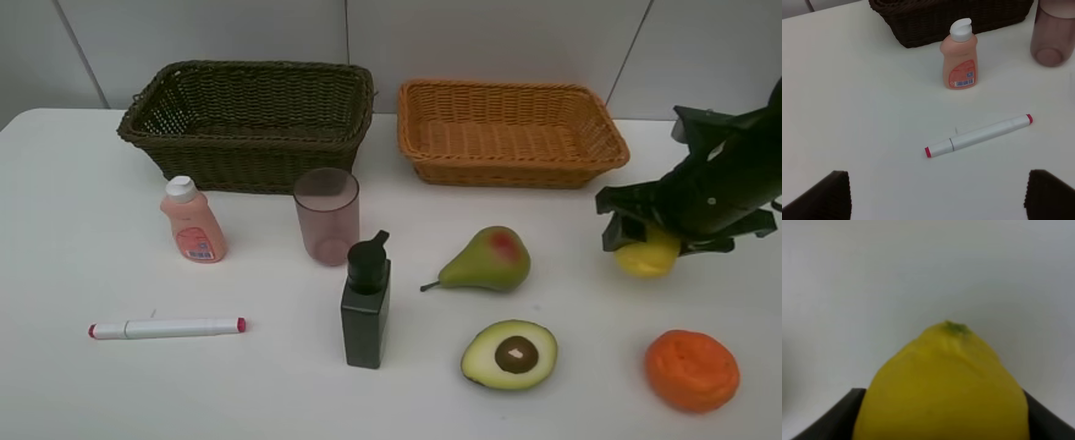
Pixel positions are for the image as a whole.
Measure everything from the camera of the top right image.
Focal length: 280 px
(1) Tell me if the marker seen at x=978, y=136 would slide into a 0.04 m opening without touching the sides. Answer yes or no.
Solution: yes
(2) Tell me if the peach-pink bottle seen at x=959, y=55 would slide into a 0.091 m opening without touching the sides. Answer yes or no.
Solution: yes
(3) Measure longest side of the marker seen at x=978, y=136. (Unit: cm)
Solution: roughly 15.6 cm
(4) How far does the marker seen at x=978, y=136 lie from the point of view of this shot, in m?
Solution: roughly 0.384 m
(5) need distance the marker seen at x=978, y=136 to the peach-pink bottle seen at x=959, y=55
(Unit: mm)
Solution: roughly 114 mm
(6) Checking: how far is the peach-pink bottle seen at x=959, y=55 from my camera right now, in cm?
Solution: roughly 38.9 cm
